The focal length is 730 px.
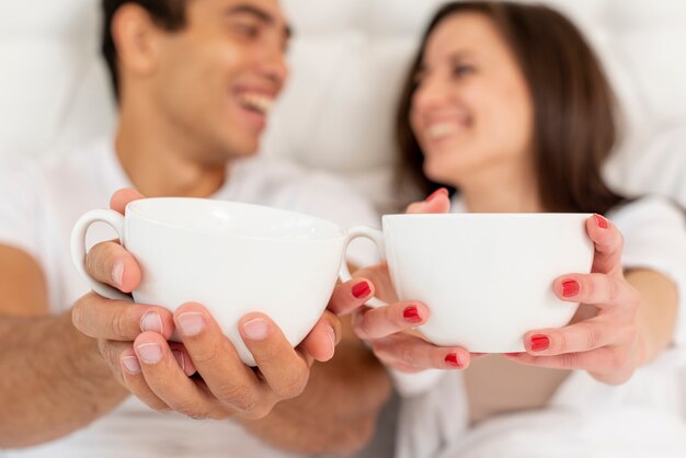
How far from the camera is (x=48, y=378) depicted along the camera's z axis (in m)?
0.74

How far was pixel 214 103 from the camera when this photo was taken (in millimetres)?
1143

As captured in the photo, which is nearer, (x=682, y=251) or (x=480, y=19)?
(x=682, y=251)

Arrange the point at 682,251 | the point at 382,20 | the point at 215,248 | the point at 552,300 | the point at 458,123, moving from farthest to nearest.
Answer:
the point at 382,20
the point at 458,123
the point at 682,251
the point at 552,300
the point at 215,248

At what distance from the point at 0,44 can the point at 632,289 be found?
3.74 feet

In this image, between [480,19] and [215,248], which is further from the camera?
[480,19]

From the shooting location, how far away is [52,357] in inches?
28.2

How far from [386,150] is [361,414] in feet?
1.74

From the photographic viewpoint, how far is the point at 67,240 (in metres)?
1.06

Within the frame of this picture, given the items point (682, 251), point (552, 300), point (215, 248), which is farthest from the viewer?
point (682, 251)

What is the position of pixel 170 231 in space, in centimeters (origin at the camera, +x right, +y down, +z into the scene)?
(-11, 0, 47)

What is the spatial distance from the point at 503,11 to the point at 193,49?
511 mm

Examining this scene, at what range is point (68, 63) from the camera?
131 centimetres

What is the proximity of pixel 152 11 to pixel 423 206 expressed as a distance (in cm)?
79

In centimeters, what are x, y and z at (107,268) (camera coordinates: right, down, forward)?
(-16, 3, 50)

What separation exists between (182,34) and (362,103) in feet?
1.12

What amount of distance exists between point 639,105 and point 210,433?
0.93 metres

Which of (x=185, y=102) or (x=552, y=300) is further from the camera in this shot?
(x=185, y=102)

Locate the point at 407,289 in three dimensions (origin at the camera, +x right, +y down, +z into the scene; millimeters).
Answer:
(51, 48, 577)

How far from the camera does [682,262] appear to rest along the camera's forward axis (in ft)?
2.86

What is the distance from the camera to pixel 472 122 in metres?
1.10

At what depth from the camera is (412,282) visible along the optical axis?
565 millimetres

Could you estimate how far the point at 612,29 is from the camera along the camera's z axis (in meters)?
1.37
